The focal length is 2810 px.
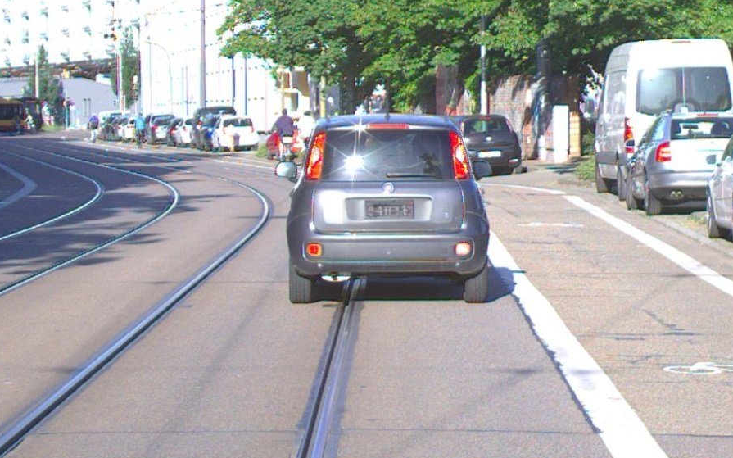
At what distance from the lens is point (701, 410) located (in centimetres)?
1516

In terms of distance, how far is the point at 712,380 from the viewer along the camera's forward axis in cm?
1690

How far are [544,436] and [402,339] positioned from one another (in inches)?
235

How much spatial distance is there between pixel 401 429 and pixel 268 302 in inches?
370

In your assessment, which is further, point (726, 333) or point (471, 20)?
point (471, 20)

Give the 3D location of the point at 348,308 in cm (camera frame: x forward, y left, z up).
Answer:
(2252, 15, -63)

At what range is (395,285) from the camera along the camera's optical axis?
72.9 ft

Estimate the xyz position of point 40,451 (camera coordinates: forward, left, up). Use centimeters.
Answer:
(1363, 157, -107)

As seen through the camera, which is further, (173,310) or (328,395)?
(173,310)

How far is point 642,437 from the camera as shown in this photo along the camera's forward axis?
1378 cm

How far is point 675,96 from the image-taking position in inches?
1780

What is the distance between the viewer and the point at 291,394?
1573cm

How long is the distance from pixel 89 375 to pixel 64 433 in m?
3.04

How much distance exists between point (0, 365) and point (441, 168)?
518 cm

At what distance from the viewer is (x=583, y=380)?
16.5 metres

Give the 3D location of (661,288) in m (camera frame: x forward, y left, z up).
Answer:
(25.42, -2.67, -0.54)

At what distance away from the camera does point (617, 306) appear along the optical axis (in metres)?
23.1

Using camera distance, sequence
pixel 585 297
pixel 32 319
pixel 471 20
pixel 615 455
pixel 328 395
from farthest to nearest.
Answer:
pixel 471 20, pixel 585 297, pixel 32 319, pixel 328 395, pixel 615 455

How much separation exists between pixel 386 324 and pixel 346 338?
1.08 m

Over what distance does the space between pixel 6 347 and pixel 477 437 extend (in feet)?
20.2

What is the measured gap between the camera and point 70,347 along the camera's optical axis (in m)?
18.9

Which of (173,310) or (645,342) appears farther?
(173,310)

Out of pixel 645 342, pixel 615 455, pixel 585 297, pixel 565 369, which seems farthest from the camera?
pixel 585 297
